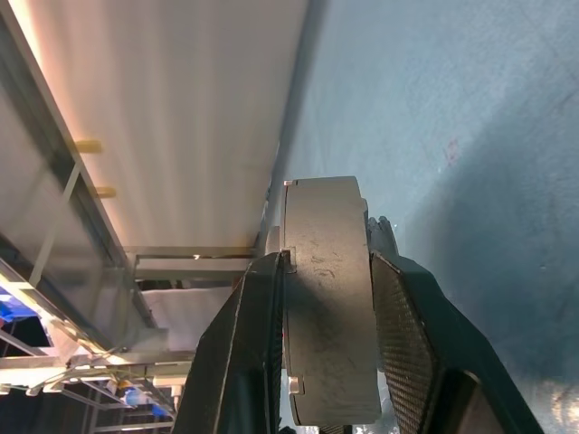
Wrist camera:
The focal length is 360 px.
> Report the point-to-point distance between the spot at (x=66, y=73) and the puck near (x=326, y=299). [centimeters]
Around 68.7 cm.
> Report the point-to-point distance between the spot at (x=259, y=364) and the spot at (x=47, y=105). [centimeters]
Around 72.2 cm.
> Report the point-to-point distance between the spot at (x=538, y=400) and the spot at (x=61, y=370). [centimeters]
Around 99.0 cm.
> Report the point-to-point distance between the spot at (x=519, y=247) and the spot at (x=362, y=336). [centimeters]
Around 8.7 cm.
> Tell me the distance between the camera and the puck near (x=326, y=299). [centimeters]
I'd estimate 9.4 cm.
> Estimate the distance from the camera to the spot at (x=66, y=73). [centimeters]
I'd say 59.8 cm.
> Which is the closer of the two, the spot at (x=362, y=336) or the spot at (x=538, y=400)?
It's the spot at (x=362, y=336).
